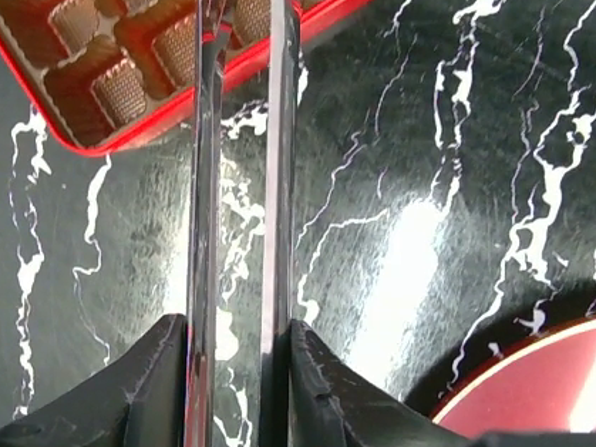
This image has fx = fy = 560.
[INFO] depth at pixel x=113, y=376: 9 centimeters.
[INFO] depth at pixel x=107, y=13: 26 centimeters.
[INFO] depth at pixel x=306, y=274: 33 centimeters.
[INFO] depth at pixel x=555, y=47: 30 centimeters.
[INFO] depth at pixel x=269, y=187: 14 centimeters.
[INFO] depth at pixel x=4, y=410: 35 centimeters.
